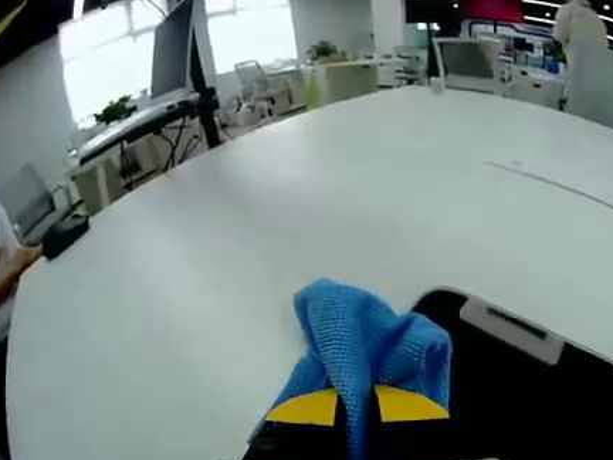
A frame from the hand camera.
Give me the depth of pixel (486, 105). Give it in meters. 0.600 meters
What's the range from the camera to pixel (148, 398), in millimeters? 139 millimeters
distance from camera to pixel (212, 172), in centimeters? 43.2 centimeters
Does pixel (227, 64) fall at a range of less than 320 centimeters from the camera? No
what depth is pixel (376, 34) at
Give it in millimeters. 4941 millimeters
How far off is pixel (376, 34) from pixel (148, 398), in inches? 252.5 inches
